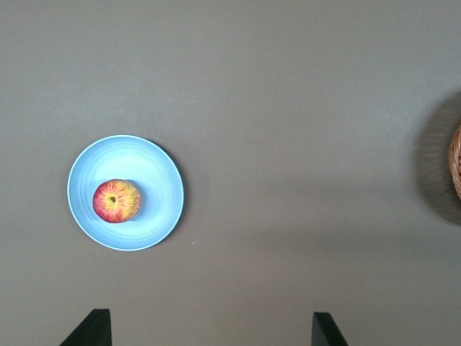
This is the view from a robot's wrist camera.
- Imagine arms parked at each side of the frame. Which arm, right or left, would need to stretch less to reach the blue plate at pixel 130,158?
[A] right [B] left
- [B]
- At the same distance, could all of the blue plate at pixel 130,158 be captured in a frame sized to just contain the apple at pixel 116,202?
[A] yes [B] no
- [B]
